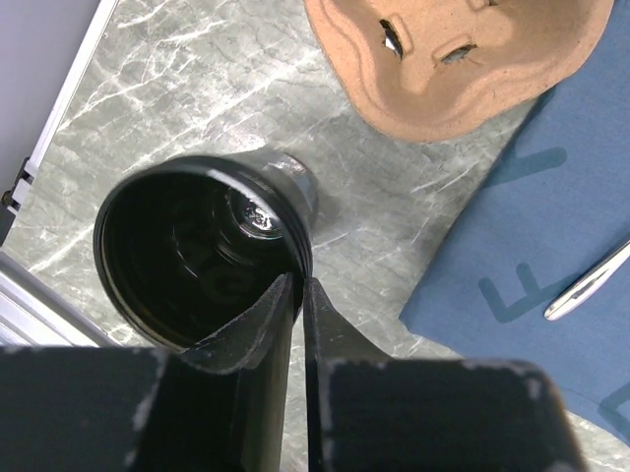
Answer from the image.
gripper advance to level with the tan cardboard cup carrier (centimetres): 10.8
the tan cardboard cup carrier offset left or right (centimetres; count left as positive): -6.2
